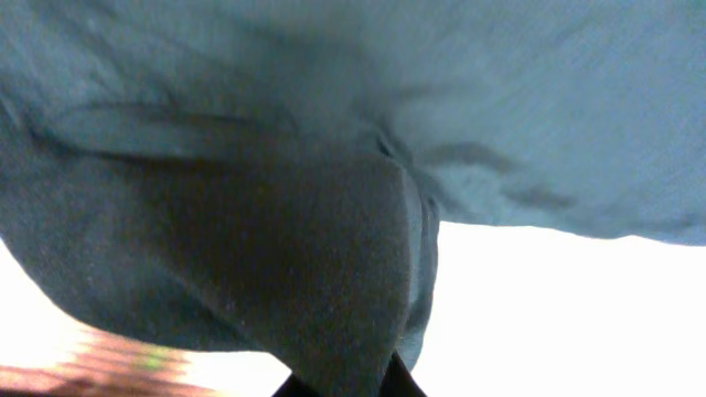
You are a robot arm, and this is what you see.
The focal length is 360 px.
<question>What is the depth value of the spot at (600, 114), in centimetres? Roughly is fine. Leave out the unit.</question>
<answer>20</answer>
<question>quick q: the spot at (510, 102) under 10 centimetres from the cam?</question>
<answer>nope</answer>
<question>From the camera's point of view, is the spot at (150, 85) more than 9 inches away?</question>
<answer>nope</answer>
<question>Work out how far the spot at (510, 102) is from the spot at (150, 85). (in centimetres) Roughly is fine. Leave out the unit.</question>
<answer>19</answer>
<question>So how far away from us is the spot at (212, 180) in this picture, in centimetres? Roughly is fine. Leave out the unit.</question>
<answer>18</answer>
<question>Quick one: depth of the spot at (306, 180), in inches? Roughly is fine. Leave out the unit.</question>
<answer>7</answer>
